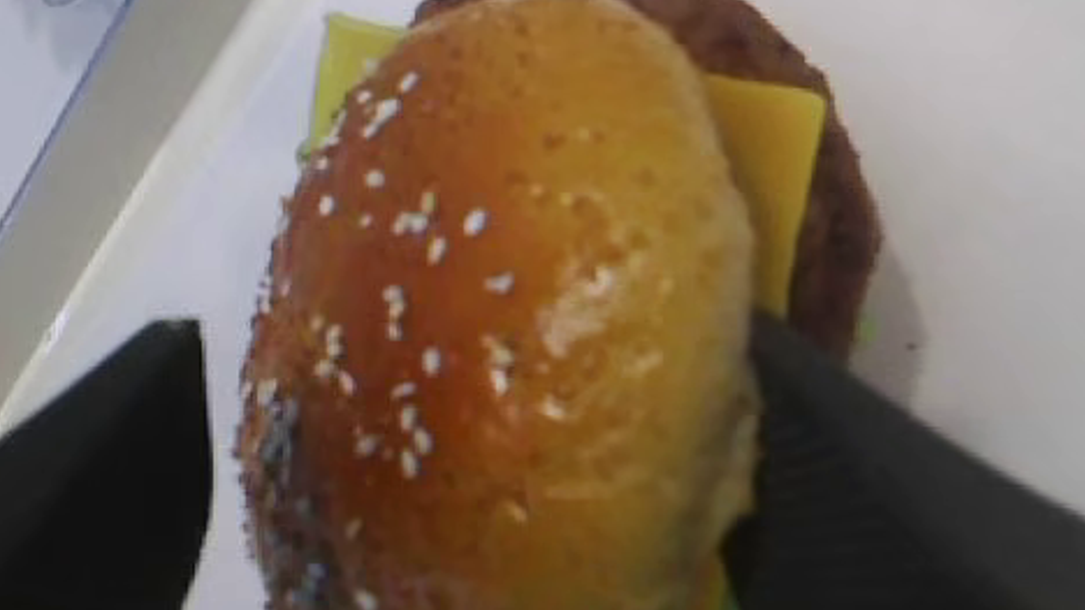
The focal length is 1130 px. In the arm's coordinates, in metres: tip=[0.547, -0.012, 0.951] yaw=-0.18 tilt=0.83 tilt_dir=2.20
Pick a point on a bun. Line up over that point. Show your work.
Bun: pixel (499, 427)
Where the gripper would land: (453, 438)
Gap right in the picture ~ 0.015 m
Gap up in the picture ~ 0.002 m
Picture right, in the arm's axes = (cos(yaw), sin(yaw)) = (cos(-0.18), sin(-0.18)) = (0.984, -0.179)
Picture up, in the arm's axes = (-sin(yaw), cos(yaw)) = (0.179, 0.984)
Move = gap right * picture right + gap up * picture up = 0.015 * (0.984, -0.179) + 0.002 * (0.179, 0.984) = (0.015, -0.001) m
Goal = tip + move = (0.547, -0.012) + (0.015, -0.001) = (0.562, -0.013) m
Length of the move = sqrt(0.015**2 + (-0.001)**2) = 0.015 m
Lined up to begin with (within 0.02 m)? 0.015 < 0.02, so yes
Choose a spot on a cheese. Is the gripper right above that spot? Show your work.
Cheese: pixel (768, 124)
Where the gripper would land: (453, 438)
Gap right in the picture ~ 0.022 m
Gap up in the picture ~ 0.037 m
Picture right, in the arm's axes = (cos(yaw), sin(yaw)) = (cos(-0.18), sin(-0.18)) = (0.984, -0.179)
Picture up, in the arm's axes = (-sin(yaw), cos(yaw)) = (0.179, 0.984)
Move = gap right * picture right + gap up * picture up = 0.022 * (0.984, -0.179) + 0.037 * (0.179, 0.984) = (0.028, 0.032) m
Goal = tip + move = (0.547, -0.012) + (0.028, 0.032) = (0.575, 0.020) m
Length of the move = sqrt(0.028**2 + 0.032**2) = 0.043 m
Lined up (within 0.02 m)? 0.043 >= 0.02, so no
